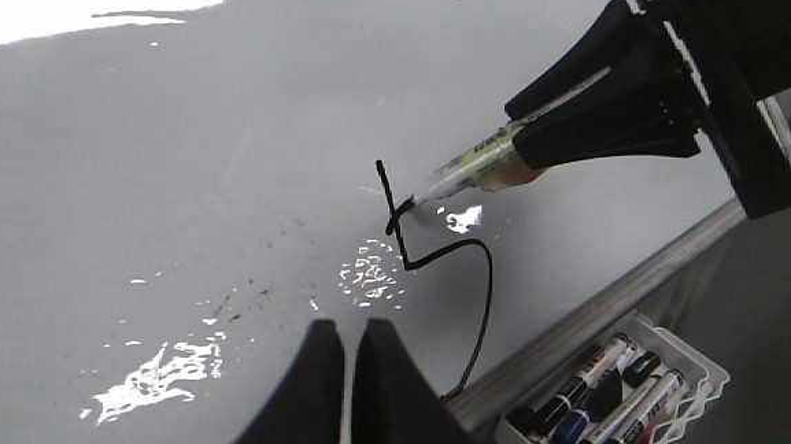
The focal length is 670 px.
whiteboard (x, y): (121, 150)
